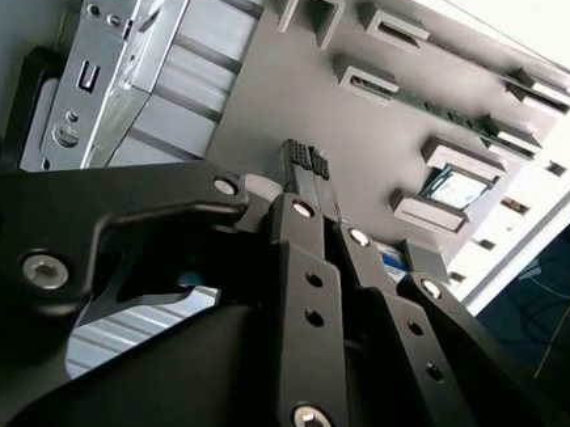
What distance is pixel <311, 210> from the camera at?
Maybe 0.133 meters.

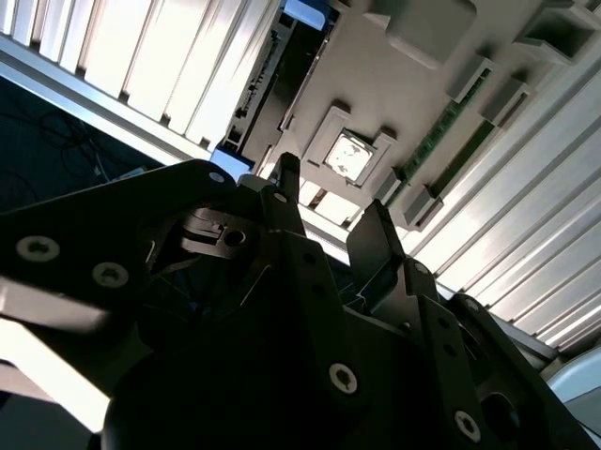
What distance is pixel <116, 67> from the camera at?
Maybe 0.315 meters.

